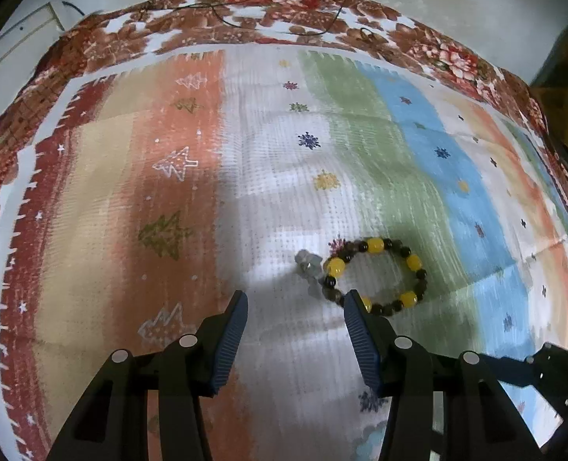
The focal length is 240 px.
the striped cloth at pixel x=174, y=175 range from camera - 7 in
measured depth of the small grey charm at pixel x=307, y=265 - 7 in
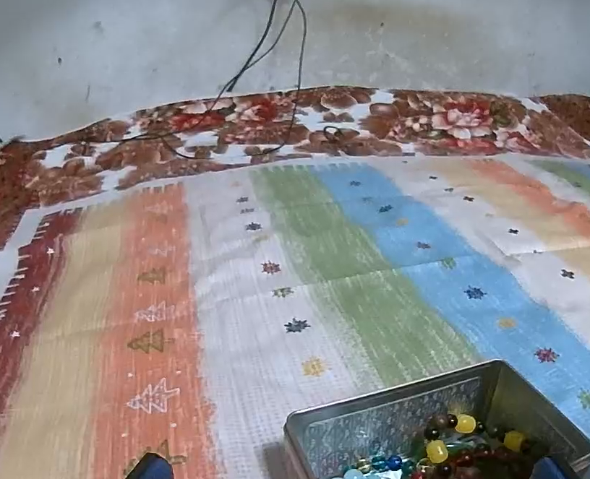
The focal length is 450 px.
the brown floral bedspread at pixel x=345, y=113 range from camera - 43 in
measured depth of the spot at pixel x=466, y=130 - 42 in
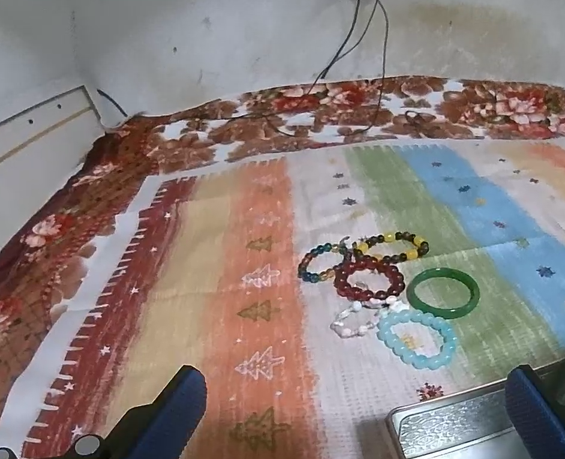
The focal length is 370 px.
the spot at pixel x=312, y=62 range from camera - 43 in
measured depth of the spot at pixel x=168, y=184 - 29 in
